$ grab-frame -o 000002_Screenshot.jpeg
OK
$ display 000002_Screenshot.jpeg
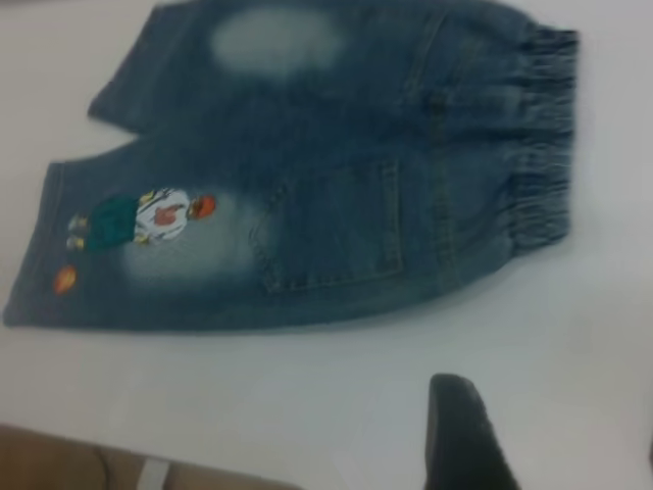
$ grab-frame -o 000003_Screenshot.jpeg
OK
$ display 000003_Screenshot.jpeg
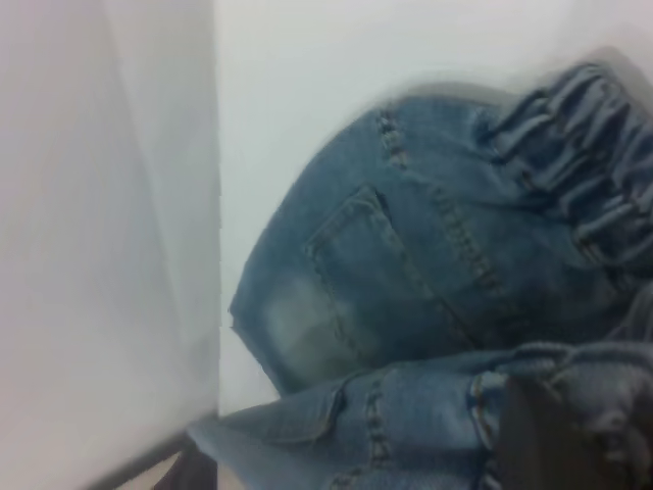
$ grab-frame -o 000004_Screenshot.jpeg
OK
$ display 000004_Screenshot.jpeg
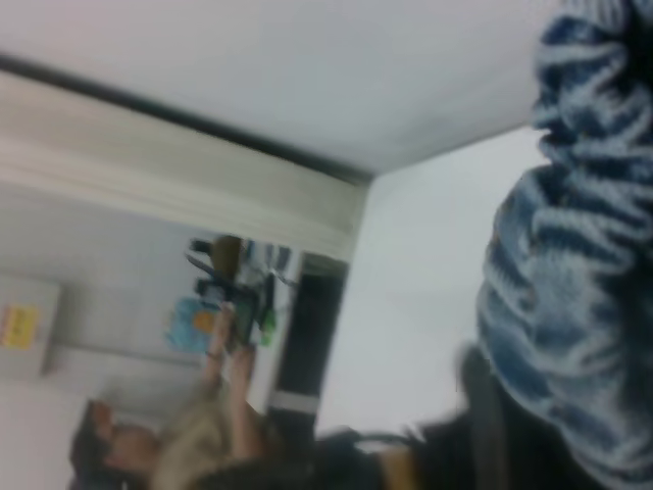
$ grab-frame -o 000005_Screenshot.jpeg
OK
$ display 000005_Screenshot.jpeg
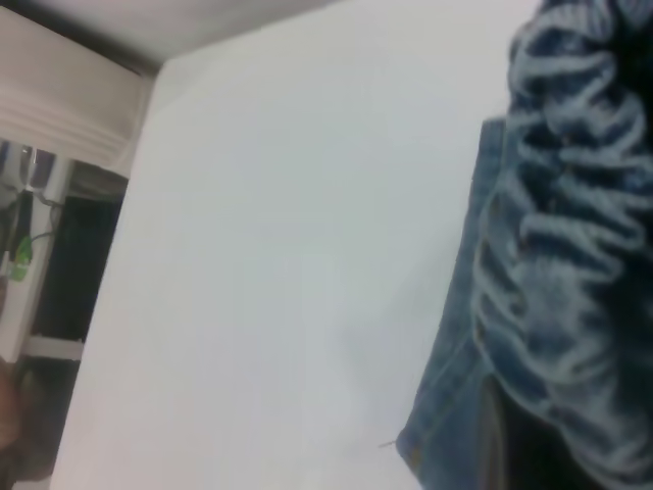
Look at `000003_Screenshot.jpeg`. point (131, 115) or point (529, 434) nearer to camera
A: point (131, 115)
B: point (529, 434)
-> B: point (529, 434)
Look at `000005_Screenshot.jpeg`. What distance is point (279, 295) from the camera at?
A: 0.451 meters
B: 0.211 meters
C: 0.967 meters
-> A: 0.451 meters
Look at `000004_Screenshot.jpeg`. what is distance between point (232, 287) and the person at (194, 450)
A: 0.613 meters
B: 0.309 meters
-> A: 0.613 meters
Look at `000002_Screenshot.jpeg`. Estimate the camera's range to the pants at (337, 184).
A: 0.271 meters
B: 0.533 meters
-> B: 0.533 meters
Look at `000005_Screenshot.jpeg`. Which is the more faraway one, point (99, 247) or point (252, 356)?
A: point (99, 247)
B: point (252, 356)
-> A: point (99, 247)
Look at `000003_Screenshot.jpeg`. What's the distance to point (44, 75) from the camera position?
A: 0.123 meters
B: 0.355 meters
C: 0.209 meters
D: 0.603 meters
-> B: 0.355 meters
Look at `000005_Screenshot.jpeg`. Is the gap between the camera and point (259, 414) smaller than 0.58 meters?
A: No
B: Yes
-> B: Yes
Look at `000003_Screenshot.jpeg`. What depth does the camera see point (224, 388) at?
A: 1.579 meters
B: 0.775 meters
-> B: 0.775 meters
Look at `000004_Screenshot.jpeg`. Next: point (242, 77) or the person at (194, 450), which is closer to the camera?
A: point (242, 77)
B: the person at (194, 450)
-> A: point (242, 77)
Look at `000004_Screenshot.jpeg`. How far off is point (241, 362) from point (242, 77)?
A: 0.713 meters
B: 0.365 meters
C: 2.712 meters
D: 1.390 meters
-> D: 1.390 meters
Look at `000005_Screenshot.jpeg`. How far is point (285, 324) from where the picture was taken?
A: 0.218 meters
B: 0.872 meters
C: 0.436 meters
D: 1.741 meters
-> C: 0.436 meters
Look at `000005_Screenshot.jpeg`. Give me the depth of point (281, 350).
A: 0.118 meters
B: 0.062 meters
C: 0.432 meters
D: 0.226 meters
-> C: 0.432 meters
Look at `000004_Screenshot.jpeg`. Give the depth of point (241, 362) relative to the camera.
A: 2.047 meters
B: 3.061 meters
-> A: 2.047 meters
